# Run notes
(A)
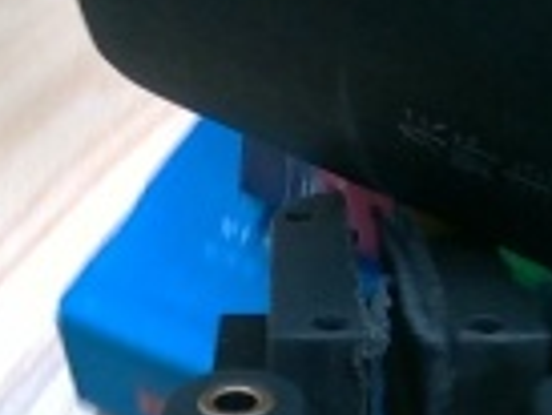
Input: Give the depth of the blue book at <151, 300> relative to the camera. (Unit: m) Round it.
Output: 0.14
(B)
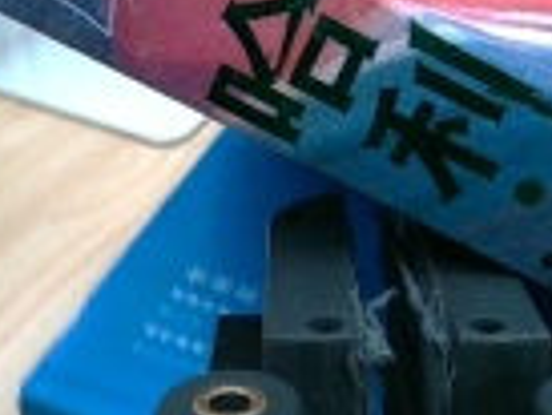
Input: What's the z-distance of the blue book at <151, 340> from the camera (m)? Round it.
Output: 0.19
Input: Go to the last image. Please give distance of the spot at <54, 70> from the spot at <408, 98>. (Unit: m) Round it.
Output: 0.26
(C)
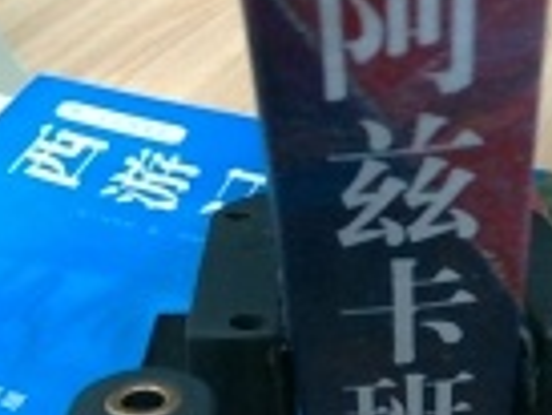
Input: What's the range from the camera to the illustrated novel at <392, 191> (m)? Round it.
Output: 0.06
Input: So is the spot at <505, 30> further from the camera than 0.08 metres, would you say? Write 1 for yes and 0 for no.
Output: 0
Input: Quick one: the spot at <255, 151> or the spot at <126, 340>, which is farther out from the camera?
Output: spot at <255, 151>
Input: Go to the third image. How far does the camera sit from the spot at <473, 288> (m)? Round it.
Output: 0.07
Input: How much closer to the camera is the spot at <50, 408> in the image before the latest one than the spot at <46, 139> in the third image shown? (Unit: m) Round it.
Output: 0.10
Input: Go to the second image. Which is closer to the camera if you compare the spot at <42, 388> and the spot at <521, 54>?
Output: spot at <521, 54>
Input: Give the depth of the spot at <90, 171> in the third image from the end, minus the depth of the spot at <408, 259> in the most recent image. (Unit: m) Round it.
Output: 0.14
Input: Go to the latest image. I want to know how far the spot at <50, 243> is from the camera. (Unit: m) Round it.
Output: 0.25
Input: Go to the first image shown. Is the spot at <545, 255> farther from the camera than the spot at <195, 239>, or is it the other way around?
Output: spot at <195, 239>
